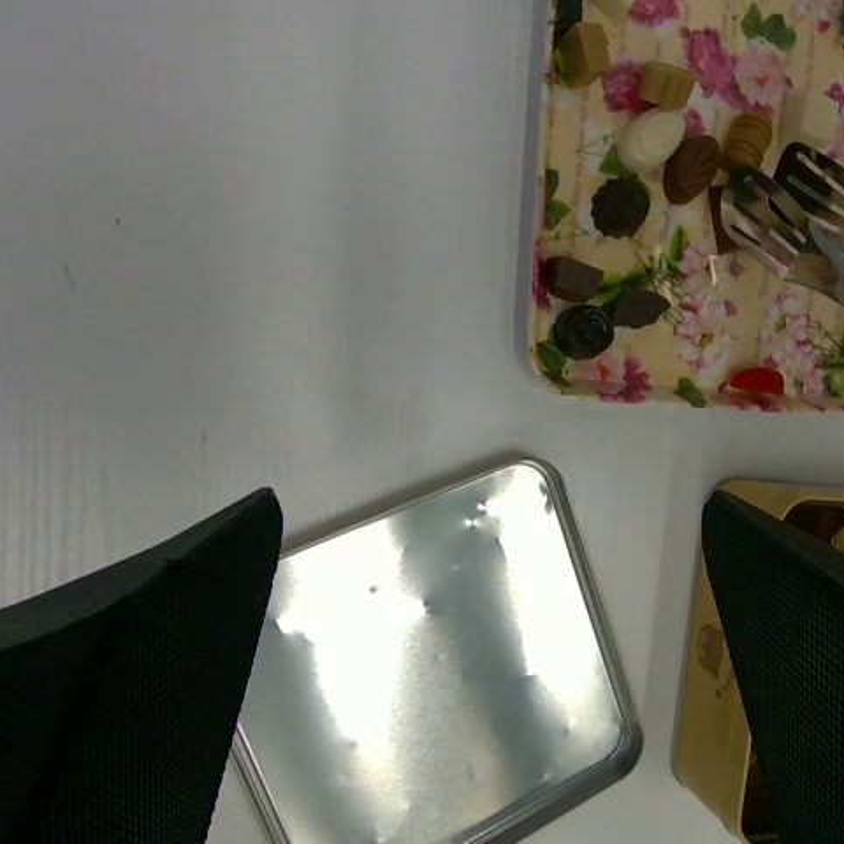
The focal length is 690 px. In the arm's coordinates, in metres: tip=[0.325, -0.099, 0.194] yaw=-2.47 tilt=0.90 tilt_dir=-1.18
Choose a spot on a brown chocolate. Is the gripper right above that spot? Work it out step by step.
Brown chocolate: pixel (695, 166)
Where the gripper would land: (367, 456)
Gap right in the image ≈ 0.161 m
Gap up in the image ≈ 0.144 m
Image right, in the arm's axes = (cos(yaw), sin(yaw)) = (cos(-2.47), sin(-2.47)) = (-0.783, -0.622)
Image up, in the arm's axes = (-sin(yaw), cos(yaw)) = (0.622, -0.783)
Move = gap right · image right + gap up · image up = 0.161 · (-0.783, -0.622) + 0.144 · (0.622, -0.783) = (-0.036, -0.213) m
New position = tip + move = (0.325, -0.099) + (-0.036, -0.213) = (0.289, -0.312) m
Length of the move = √((-0.036)² + (-0.213)²) = 0.216 m
Lined up (within 0.02 m)? 0.216 ≥ 0.02, so no
